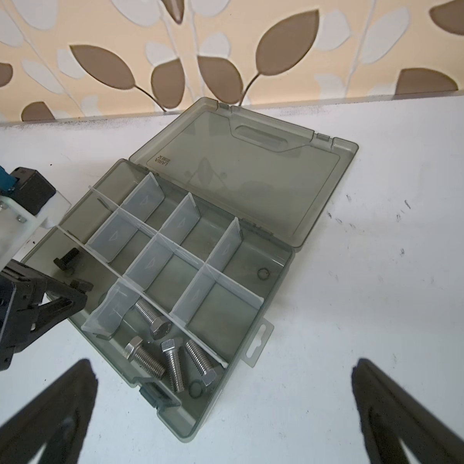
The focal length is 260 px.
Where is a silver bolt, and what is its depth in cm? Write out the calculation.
Pixel: (133, 352)
Edge pixels: (127, 344), (165, 369)
Apparent span = sqrt((165 - 127)^2 + (369 - 344)^2) = 45 px
Actual span ≈ 4.9 cm
Depth = focal length * actual span / apparent span = 260 * 4.9 / 45 = 28.3 cm
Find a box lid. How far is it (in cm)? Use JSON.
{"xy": [255, 163], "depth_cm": 41.2}
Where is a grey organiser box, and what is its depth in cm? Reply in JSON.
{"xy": [193, 223], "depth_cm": 36.7}
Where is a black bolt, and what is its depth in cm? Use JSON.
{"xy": [61, 261], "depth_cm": 36.3}
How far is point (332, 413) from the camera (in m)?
0.25
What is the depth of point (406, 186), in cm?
35.3
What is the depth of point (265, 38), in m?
0.42
